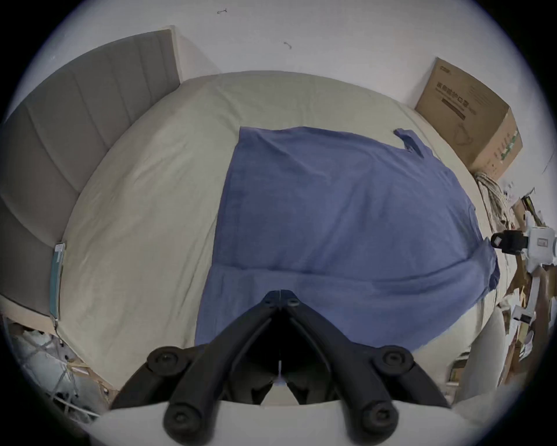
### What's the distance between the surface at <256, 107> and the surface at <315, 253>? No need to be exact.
They're about 38 centimetres apart.

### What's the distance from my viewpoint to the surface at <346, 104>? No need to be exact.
I'd estimate 43 centimetres.

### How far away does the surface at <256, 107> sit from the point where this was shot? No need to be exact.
Around 35 centimetres.

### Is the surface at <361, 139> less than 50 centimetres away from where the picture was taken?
Yes

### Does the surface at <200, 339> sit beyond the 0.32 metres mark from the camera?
No

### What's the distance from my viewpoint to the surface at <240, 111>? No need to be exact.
The surface at <240, 111> sits about 34 centimetres away.

